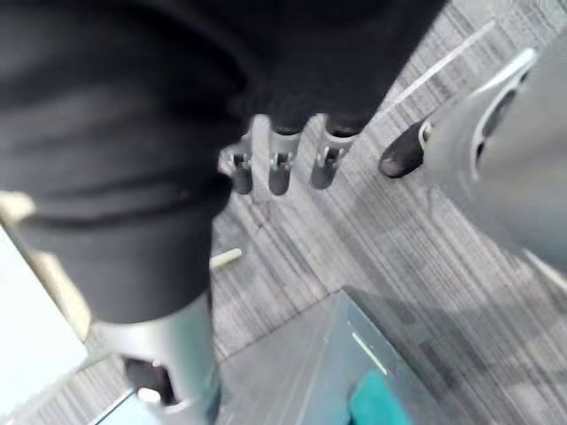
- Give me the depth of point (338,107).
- approx. 8.1 cm
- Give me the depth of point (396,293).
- approx. 59.1 cm
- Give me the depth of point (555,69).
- approx. 16.9 cm
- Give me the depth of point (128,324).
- approx. 6.8 cm
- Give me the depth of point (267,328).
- approx. 73.9 cm
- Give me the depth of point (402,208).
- approx. 55.6 cm
